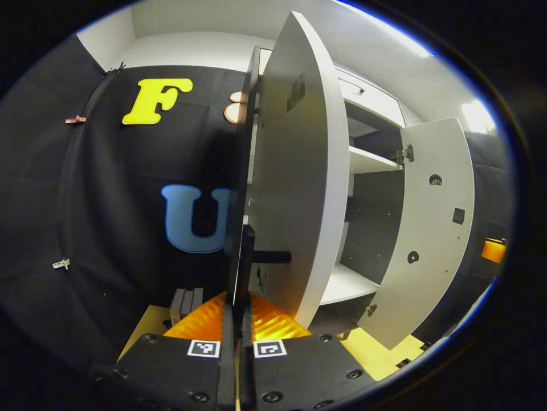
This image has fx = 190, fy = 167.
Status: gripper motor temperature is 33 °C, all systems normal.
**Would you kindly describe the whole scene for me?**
A gripper with orange fingers is in front of a white cabinet whose doors stand open, showing shelves inside. To the left, colourful letters are fixed to a black curtain held with small clips. The view is rounded by a wide-angle lens, and bright lights shine from the ceiling.

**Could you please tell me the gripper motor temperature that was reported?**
The reported gripper motor temperature is 33 °C.

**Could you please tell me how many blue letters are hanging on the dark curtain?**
There is one blue letter on the dark curtain.

**Check: the point at column 367, row 298 nearer than 200 millimetres to camera? Answer yes or no.**
no

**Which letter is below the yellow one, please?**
The blue U

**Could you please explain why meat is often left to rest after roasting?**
Resting lets the juices settle back through the meat, so it stays moist when it is cut.

**Depth check: is the point at column 250, row 177 in front of the spot at column 247, row 252 from the camera's point of view? Answer yes or no.**
no

